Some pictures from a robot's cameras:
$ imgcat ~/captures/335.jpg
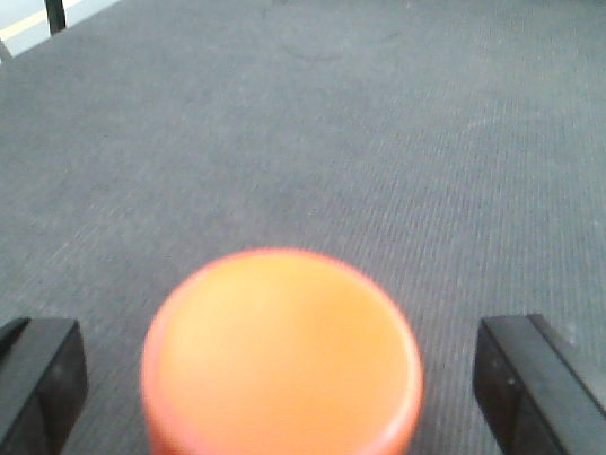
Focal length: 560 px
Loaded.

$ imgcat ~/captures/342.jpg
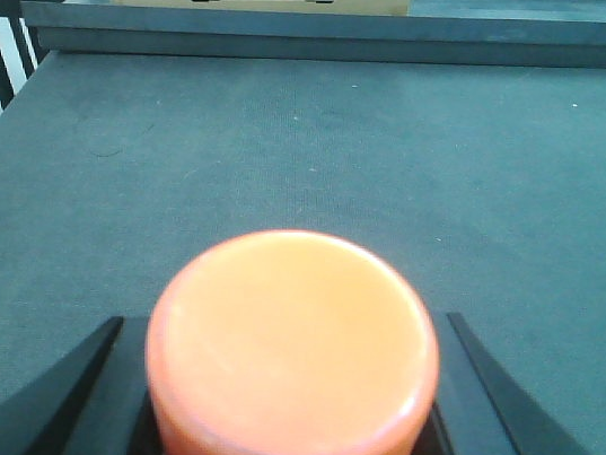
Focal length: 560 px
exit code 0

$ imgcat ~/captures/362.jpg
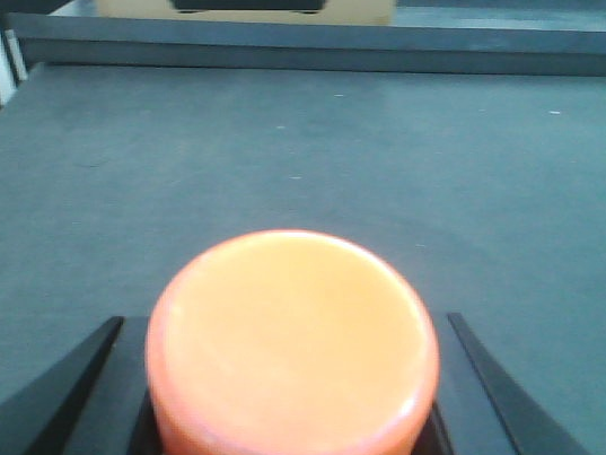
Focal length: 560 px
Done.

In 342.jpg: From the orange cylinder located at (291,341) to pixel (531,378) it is 453 millimetres.
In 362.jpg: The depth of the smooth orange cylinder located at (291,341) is 88 millimetres.
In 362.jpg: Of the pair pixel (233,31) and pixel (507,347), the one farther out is pixel (233,31).
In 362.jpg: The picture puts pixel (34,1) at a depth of 1194 millimetres.
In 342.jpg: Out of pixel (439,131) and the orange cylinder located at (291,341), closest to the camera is the orange cylinder located at (291,341).
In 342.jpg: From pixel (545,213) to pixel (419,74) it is 336 millimetres.
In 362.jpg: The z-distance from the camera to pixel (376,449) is 77 millimetres.
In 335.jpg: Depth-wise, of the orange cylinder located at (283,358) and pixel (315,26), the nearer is the orange cylinder located at (283,358).
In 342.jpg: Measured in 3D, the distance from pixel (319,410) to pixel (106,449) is 51 millimetres.
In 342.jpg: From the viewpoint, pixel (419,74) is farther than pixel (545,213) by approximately 234 millimetres.
